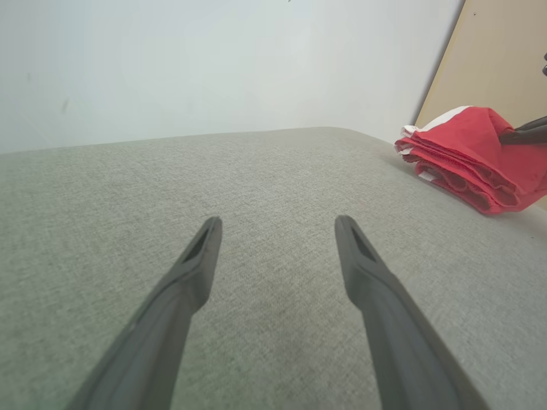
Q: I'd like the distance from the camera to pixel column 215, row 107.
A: Somewhere near 53.0 centimeters.
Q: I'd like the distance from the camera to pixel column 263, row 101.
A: Somewhere near 60.7 centimeters.
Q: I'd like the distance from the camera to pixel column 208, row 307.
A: Somewhere near 11.3 centimeters.
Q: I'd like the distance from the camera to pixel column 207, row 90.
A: Somewhere near 50.3 centimeters.
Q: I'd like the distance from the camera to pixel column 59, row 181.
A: Somewhere near 17.7 centimeters.
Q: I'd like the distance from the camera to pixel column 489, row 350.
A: Somewhere near 13.1 centimeters.
